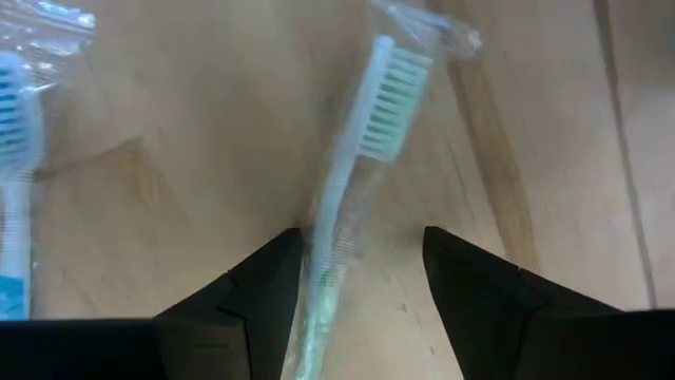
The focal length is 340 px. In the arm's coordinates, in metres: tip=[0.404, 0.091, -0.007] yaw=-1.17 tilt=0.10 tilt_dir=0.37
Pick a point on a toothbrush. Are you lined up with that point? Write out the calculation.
Toothbrush: at (22, 136)
Spot straight below the gripper: (367, 240)
Gap right in the picture ≈ -0.101 m
Gap up in the picture ≈ 0.034 m
Picture right, in the arm's axes = (cos(yaw), sin(yaw)) = (cos(-1.17), sin(-1.17)) = (0.390, -0.921)
Picture up, in the arm's axes = (-sin(yaw), cos(yaw)) = (0.921, 0.390)
Move = gap right · picture right + gap up · picture up = -0.101 · (0.390, -0.921) + 0.034 · (0.921, 0.390) = (-0.008, 0.106) m
Goal = tip + move = (0.404, 0.091) + (-0.008, 0.106) = (0.396, 0.197) m
Length of the move = √((-0.008)² + 0.106²) = 0.106 m
Lined up (within 0.02 m)? 0.106 ≥ 0.02, so no
